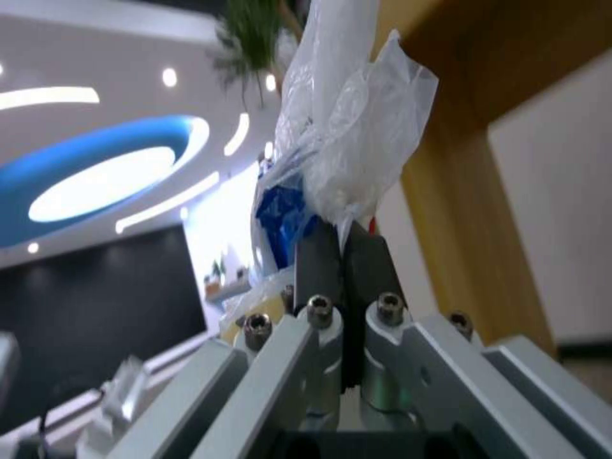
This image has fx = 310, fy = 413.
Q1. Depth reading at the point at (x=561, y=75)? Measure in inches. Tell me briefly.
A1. About 23.8 inches.

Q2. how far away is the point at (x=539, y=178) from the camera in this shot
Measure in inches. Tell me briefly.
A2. Around 34.4 inches.

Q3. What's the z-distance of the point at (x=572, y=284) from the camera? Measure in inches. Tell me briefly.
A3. Roughly 33.5 inches from the viewpoint.

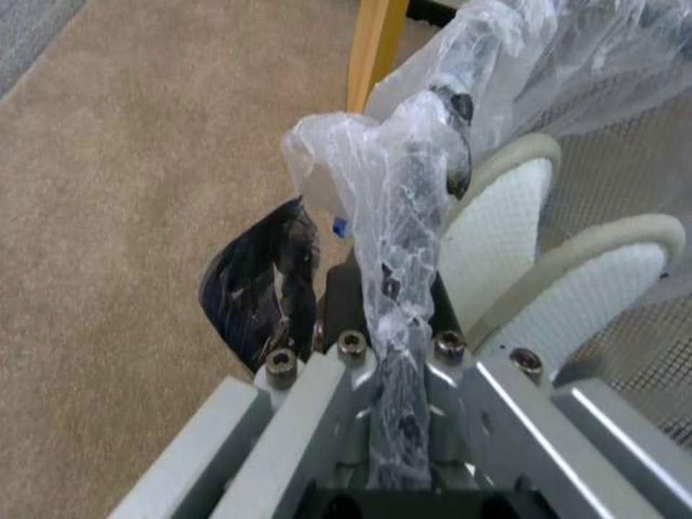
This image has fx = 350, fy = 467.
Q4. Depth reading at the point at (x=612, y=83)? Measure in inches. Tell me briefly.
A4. About 5.3 inches.

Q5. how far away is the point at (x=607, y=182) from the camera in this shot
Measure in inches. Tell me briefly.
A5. Around 6.4 inches.

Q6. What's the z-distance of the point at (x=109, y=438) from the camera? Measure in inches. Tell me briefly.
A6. Roughly 13.8 inches from the viewpoint.

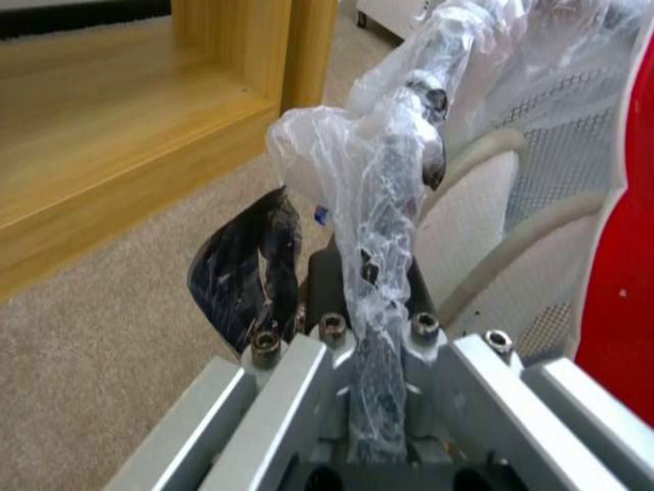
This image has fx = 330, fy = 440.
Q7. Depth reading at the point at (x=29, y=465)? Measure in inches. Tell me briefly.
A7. About 13.5 inches.

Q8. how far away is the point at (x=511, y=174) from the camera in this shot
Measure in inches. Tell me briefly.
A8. Around 5.9 inches.

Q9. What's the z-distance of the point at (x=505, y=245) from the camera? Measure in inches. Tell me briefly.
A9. Roughly 5.7 inches from the viewpoint.

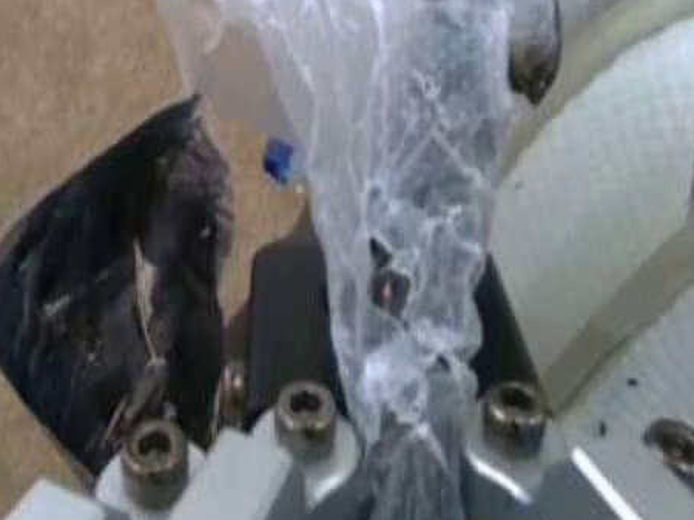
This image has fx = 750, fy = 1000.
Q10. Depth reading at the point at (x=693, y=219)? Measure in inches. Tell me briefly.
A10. About 5.9 inches.

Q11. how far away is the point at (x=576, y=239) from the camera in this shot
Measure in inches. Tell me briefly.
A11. Around 5.9 inches.

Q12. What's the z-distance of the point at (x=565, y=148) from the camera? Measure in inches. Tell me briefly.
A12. Roughly 5.7 inches from the viewpoint.

